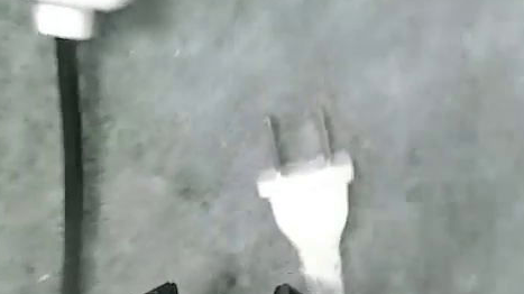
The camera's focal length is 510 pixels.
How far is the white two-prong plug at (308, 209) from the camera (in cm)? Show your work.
Actual size ≈ 2.2 cm
Edges: (272, 207), (347, 213)
Size in pixels = √((347 - 272)² + (213 - 207)²) = 75 px
Depth = focal length · actual size / size in pixels = 510 · 2.2 / 75 = 15.0 cm
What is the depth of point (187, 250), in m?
0.156
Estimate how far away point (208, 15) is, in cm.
12.5
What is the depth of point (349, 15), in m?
0.126
